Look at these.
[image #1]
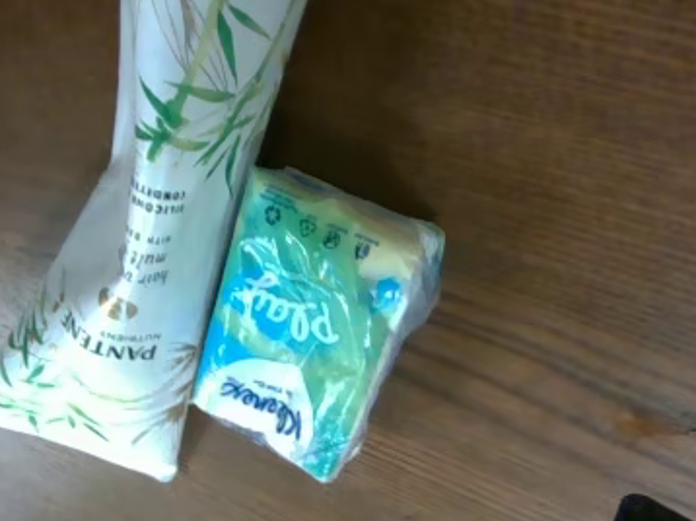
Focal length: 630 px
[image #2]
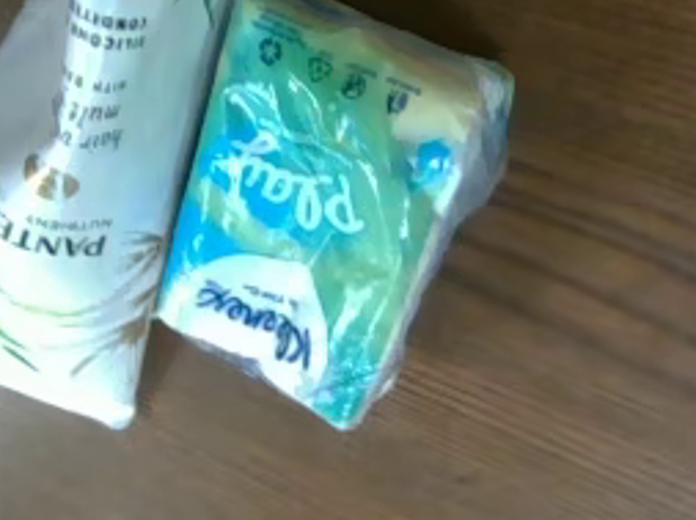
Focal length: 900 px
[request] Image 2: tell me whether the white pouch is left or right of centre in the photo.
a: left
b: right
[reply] a
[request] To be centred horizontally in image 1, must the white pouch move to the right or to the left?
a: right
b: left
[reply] a
